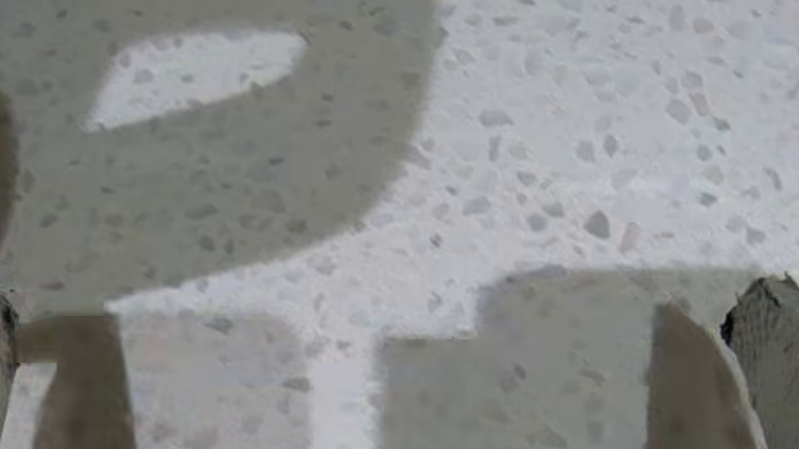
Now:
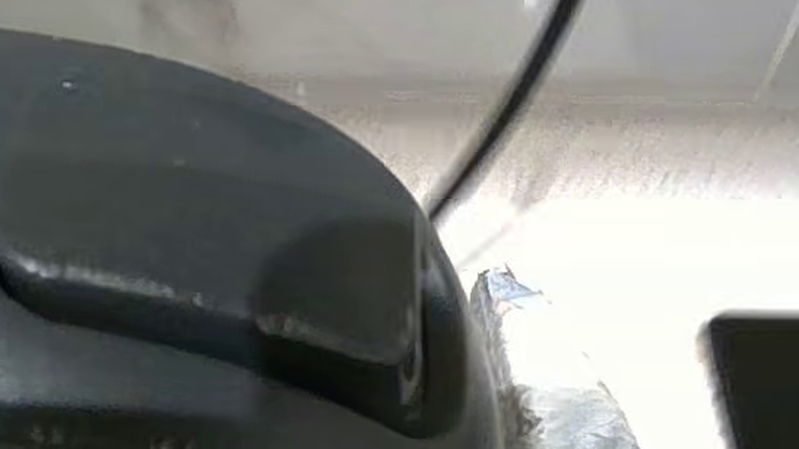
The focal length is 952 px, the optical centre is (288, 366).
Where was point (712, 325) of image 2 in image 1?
out of view
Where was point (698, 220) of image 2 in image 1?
out of view
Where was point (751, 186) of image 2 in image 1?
out of view
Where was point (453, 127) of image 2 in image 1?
out of view
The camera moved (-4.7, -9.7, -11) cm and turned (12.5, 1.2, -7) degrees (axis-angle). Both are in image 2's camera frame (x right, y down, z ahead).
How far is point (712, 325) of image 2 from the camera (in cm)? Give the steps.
Same point in image 1: out of view, so can't triangulate
Depth ≈ 34.6 cm
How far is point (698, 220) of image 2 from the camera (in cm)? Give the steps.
Same point in image 1: out of view, so can't triangulate
Depth ≈ 37.4 cm
